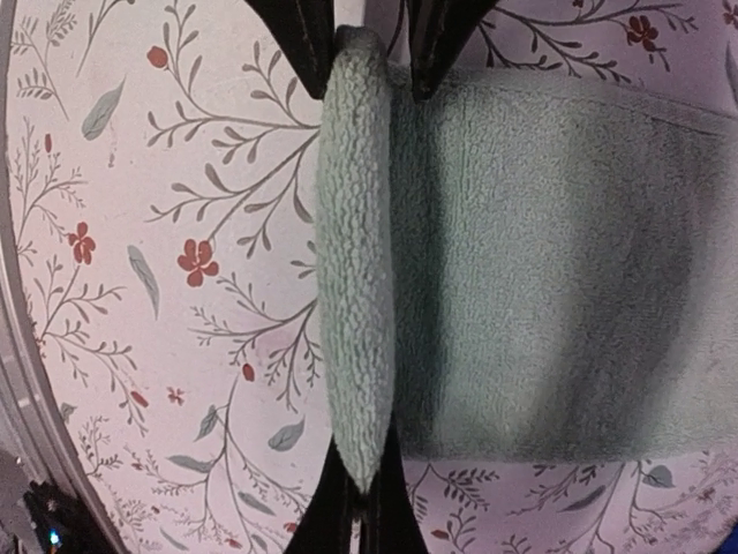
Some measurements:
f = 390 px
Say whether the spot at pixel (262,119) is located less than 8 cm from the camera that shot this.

no

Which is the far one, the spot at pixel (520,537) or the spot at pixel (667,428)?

the spot at pixel (520,537)

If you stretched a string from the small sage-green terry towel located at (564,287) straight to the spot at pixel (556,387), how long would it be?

4 cm

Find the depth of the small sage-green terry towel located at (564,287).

12 cm

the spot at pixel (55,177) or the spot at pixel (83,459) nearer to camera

the spot at pixel (55,177)

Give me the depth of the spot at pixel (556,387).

13 cm

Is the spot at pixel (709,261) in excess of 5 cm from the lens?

yes

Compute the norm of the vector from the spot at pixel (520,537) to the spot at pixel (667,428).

10 cm

